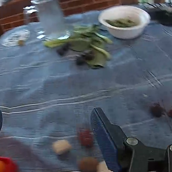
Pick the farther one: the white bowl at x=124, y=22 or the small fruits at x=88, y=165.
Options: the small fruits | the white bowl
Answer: the white bowl
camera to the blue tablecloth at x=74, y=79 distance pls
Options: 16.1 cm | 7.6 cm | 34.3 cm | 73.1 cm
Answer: 34.3 cm
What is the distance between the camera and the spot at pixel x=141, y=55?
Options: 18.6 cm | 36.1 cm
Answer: 36.1 cm
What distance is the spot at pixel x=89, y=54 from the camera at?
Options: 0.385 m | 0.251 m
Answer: 0.385 m
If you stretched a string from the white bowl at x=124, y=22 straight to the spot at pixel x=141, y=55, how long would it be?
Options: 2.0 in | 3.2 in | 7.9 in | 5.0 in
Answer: 5.0 in
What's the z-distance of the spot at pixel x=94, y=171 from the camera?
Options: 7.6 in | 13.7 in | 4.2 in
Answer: 7.6 in
